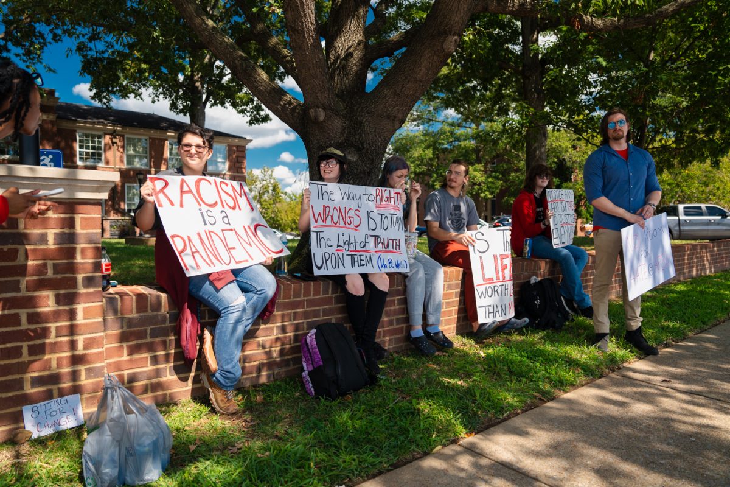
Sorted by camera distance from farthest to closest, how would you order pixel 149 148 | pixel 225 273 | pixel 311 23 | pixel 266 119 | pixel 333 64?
pixel 149 148
pixel 266 119
pixel 333 64
pixel 311 23
pixel 225 273

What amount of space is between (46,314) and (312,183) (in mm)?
2010

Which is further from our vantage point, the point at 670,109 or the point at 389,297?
the point at 670,109

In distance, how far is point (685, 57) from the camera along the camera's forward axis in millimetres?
11953

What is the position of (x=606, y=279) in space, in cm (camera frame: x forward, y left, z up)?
(476, -228, -34)

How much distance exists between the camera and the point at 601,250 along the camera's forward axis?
4.79 m

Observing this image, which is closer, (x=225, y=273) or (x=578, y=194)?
(x=225, y=273)

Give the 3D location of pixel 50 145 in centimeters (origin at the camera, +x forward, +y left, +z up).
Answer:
(2953, 1840, 575)

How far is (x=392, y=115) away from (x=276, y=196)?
33.6 meters

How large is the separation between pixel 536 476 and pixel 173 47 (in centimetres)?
948

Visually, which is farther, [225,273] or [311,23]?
[311,23]

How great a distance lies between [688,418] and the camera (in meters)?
3.35

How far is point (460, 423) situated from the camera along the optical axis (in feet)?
10.4

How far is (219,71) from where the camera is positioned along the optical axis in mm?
15602

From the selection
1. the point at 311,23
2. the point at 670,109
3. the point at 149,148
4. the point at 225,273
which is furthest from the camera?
the point at 149,148

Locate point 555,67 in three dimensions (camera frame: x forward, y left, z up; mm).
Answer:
(11055, -4181, 3847)

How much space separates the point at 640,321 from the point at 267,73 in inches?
440

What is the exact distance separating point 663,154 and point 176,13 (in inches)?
497

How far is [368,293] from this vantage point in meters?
4.19

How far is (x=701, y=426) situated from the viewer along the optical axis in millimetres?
3219

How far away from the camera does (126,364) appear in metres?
3.16

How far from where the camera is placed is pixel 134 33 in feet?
28.1

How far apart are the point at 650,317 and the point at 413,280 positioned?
3380 millimetres
